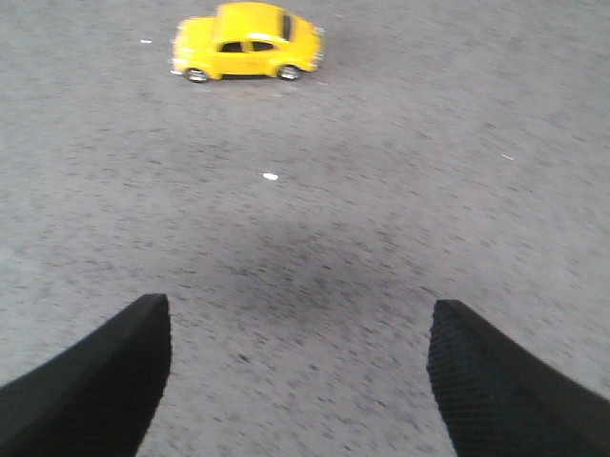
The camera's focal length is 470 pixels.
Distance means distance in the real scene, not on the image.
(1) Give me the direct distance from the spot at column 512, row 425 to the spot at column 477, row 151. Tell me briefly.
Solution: My estimate is 25.4cm.
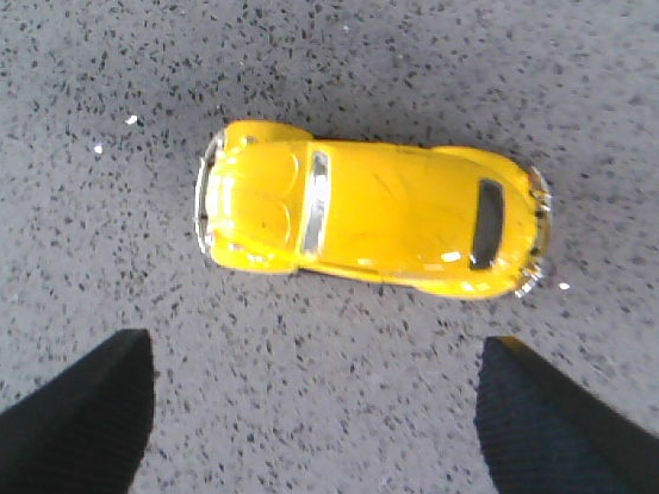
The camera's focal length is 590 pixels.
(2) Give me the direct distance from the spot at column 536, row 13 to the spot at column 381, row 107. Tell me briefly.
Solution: My estimate is 6.0cm.
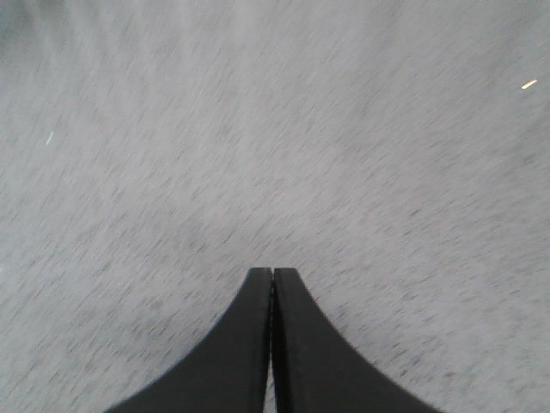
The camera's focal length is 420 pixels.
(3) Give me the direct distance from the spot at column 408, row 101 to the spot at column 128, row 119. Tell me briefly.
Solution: My estimate is 27.2cm.
